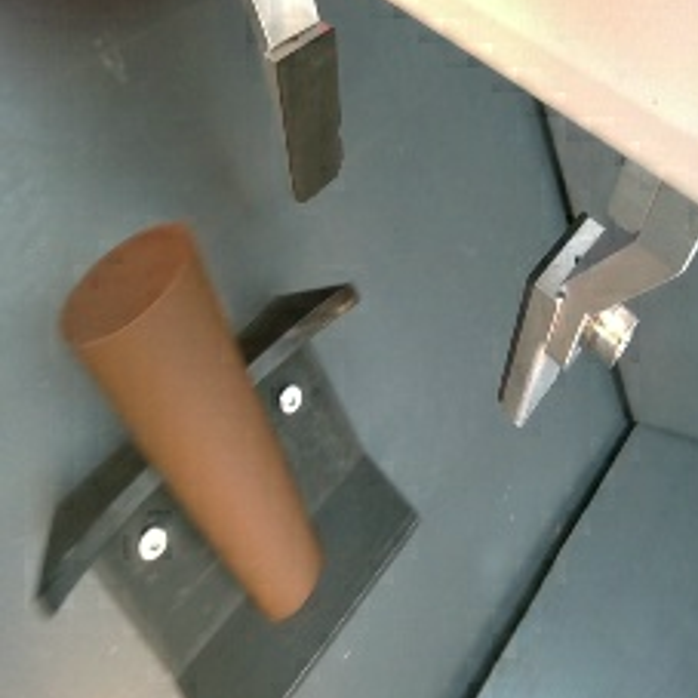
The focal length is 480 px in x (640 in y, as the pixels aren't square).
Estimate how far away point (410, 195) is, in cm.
27.7
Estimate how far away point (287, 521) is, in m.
0.187
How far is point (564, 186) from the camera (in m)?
0.347
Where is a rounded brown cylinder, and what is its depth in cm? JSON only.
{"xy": [146, 321], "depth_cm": 10.7}
